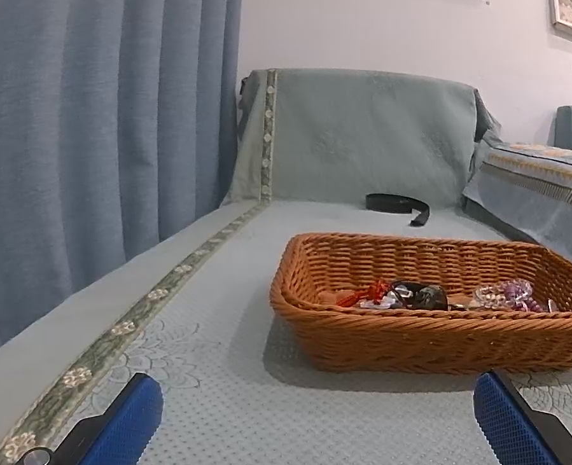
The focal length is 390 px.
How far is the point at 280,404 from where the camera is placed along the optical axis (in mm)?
236

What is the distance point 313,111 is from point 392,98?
0.853 ft

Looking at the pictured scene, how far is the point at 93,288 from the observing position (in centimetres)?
47.8

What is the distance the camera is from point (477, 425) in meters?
0.202

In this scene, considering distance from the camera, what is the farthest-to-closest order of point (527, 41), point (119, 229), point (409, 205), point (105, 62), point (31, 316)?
point (527, 41) > point (409, 205) > point (119, 229) > point (105, 62) > point (31, 316)

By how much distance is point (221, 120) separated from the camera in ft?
4.231

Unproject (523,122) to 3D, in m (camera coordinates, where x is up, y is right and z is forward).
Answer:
(0.450, 0.908, 1.278)

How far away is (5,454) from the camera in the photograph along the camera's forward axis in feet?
0.550

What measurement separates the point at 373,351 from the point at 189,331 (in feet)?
0.555

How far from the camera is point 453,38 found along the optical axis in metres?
1.246

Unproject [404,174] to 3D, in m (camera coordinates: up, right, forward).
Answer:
(0.185, 0.368, 1.176)

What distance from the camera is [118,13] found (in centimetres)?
58.1

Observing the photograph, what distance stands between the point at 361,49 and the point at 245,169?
2.020ft

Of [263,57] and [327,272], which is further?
[263,57]

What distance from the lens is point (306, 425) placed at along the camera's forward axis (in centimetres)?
21.6

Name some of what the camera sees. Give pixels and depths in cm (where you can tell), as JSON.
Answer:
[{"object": "purple bead bracelet", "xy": [517, 291]}, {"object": "black strap", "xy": [396, 203], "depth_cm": 107.7}, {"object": "blue curtain", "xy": [0, 100], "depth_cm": 38.4}, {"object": "brown wicker basket", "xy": [446, 348], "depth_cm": 24.7}]

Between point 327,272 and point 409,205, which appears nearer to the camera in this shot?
point 327,272

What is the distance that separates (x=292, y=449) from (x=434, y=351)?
0.397ft
